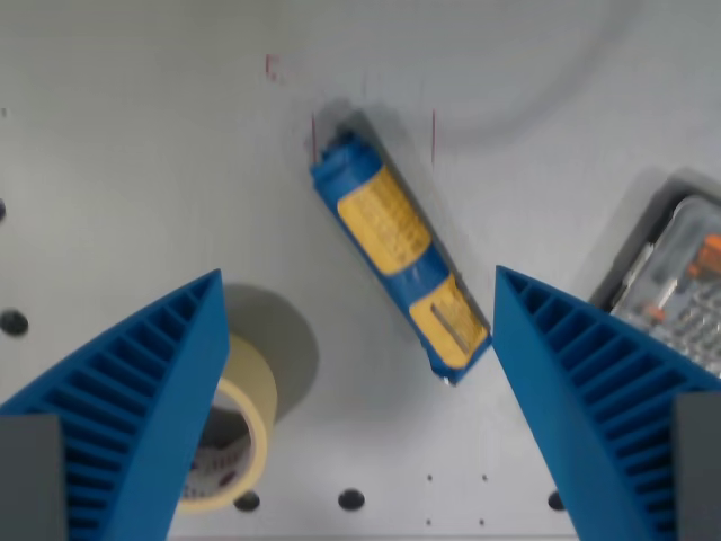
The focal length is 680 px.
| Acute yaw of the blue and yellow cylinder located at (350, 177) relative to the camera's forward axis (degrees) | 32 |
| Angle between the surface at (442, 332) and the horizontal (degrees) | 3 |
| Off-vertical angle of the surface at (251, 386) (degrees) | 1 |
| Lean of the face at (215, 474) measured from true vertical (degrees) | 0 |
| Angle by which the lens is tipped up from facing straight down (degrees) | 21 |
